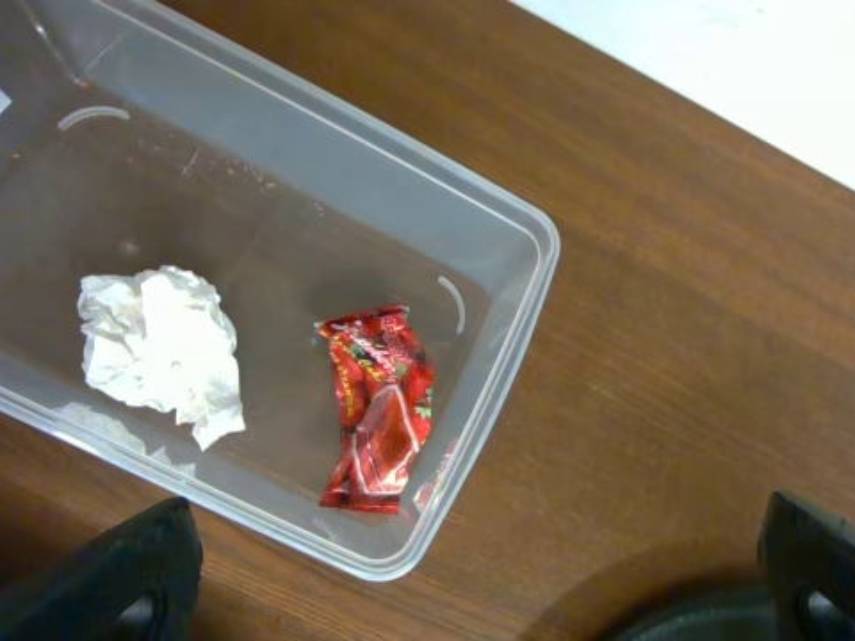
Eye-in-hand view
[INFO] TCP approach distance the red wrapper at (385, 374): 20.4 cm
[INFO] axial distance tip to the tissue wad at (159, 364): 18.4 cm
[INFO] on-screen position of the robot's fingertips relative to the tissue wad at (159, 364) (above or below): below
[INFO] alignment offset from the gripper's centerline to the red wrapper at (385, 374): 5.5 cm to the left, then 9.5 cm down
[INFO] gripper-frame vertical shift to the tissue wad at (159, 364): 7.7 cm down
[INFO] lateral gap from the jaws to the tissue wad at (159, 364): 16.7 cm to the left
